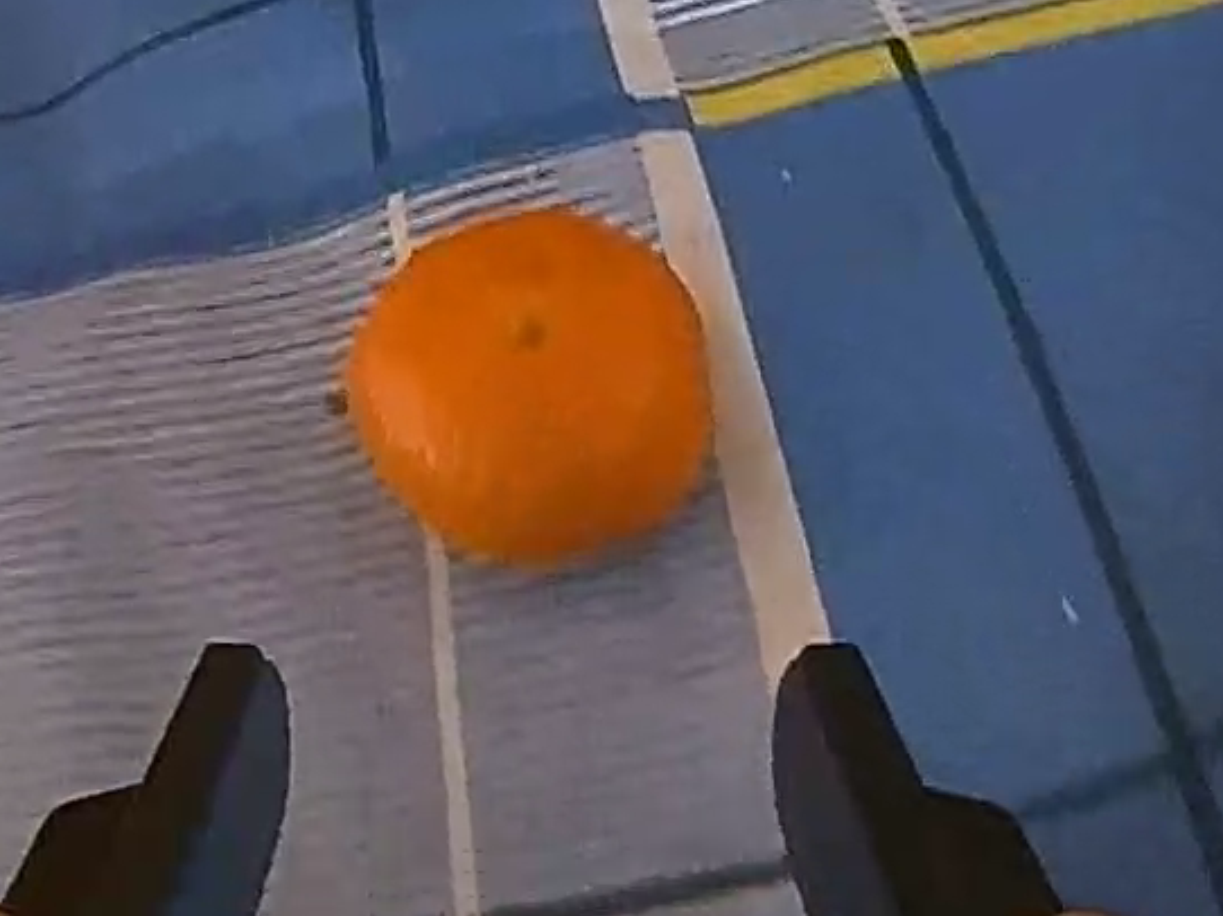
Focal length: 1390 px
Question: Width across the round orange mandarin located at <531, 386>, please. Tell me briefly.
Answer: For the round orange mandarin located at <531, 386>, the width is 4.0 cm.

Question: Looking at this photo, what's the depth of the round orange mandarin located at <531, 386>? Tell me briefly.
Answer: The round orange mandarin located at <531, 386> lies at roughly 14.5 cm from the camera.

